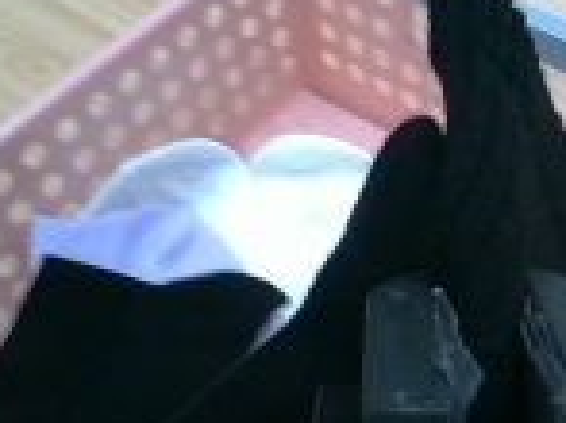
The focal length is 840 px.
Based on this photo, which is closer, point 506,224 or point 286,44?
point 506,224

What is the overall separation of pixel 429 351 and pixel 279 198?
0.272 meters

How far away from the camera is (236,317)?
0.303 m

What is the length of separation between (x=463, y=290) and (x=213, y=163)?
0.838 feet

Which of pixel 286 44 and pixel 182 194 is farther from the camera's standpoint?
pixel 286 44

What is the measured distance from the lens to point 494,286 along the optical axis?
10.1cm

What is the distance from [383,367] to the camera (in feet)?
0.278

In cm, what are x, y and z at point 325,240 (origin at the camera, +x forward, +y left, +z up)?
(34.1, -1.8, -1.2)

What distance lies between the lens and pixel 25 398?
0.278m

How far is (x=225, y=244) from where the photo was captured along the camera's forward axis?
0.344 m

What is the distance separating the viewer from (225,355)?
293 millimetres

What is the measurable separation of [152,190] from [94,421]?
0.349ft

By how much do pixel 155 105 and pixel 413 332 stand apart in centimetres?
26.1

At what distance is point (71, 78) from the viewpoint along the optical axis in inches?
12.17

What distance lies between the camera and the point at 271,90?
0.388 m

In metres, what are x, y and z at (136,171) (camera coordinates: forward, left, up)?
(0.339, 0.055, 0.015)
